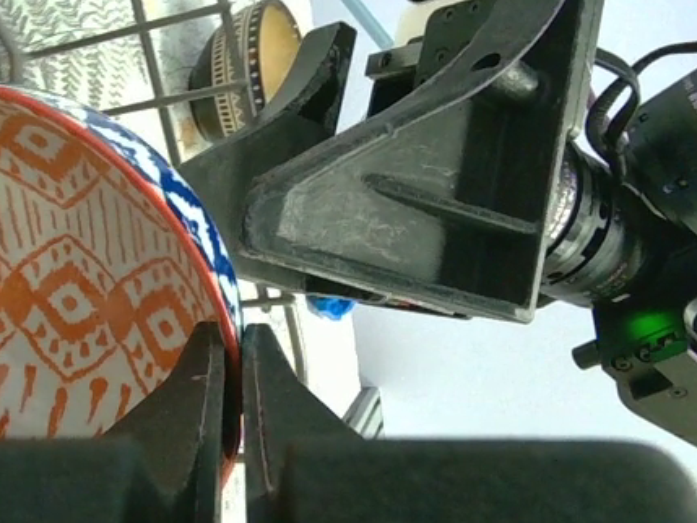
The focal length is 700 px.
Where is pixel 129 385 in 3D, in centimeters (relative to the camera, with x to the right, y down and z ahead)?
(-5.3, 3.0, 16.2)

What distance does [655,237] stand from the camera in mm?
282

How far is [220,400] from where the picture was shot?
97 mm

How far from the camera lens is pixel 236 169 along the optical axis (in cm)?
21.9

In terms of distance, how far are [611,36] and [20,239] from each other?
0.701 metres

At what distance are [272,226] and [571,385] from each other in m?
0.732

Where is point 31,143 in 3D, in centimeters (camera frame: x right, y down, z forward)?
(-7.1, -2.6, 14.7)

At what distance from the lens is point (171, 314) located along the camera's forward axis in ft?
0.505

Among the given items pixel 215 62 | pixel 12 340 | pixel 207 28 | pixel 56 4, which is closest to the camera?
pixel 12 340

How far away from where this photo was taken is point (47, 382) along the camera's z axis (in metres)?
0.172

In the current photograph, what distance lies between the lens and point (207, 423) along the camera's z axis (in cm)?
8.9

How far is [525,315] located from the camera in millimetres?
181

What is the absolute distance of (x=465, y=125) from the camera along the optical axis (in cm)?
18.7

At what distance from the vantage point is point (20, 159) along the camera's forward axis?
150 mm

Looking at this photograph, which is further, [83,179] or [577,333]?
[577,333]

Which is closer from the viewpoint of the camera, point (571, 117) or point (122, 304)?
point (122, 304)

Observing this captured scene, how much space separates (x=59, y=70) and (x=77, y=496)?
310mm

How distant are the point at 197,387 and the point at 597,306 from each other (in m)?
0.235

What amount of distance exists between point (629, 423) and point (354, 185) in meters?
0.742

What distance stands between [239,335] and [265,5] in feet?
1.084

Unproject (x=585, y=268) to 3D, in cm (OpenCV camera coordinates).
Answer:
(8.3, 0.2, 26.3)

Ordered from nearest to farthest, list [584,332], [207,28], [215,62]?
[215,62] → [207,28] → [584,332]

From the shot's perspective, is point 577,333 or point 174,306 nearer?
point 174,306
